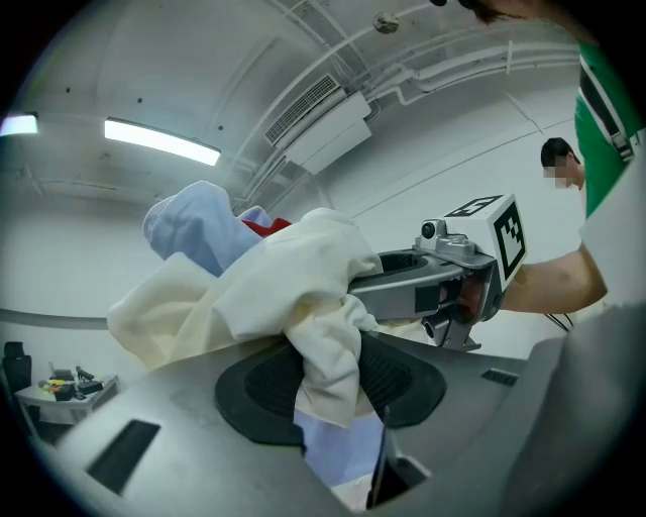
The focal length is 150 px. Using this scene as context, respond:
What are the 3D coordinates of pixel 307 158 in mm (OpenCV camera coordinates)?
(-216, -1139, 1558)

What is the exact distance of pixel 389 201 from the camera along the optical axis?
1454mm

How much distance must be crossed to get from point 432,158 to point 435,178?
23.8 centimetres

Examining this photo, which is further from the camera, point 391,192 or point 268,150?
point 268,150

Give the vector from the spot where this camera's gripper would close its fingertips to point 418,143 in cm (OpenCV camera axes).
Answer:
(96.7, -126.0, 114.0)

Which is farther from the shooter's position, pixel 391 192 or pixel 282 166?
pixel 282 166

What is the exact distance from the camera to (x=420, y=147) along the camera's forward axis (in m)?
1.242

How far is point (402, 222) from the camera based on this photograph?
137.1 cm

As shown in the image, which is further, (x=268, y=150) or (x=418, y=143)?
(x=268, y=150)

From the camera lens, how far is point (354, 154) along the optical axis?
1729 mm

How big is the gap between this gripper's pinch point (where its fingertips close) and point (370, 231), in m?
1.565

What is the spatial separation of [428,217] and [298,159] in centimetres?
149.4

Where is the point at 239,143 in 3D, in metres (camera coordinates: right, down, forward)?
(-1.124, -1.480, 1.556)

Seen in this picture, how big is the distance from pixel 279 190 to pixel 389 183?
70.08 inches

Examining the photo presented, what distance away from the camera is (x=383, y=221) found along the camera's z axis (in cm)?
149.0

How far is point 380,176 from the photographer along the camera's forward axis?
1.525 meters

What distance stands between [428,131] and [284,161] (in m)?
1.757

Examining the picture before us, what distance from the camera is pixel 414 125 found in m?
1.256

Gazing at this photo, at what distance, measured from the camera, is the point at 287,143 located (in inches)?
54.32

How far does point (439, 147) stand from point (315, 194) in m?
1.603

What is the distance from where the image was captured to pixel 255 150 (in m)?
1.635

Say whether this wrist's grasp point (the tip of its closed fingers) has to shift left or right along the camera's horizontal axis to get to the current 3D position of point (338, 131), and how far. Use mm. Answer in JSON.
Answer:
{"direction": "right", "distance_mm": 119}

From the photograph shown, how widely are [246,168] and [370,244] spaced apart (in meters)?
1.890

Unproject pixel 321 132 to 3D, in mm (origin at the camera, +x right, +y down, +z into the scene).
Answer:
(-48, -1258, 1285)
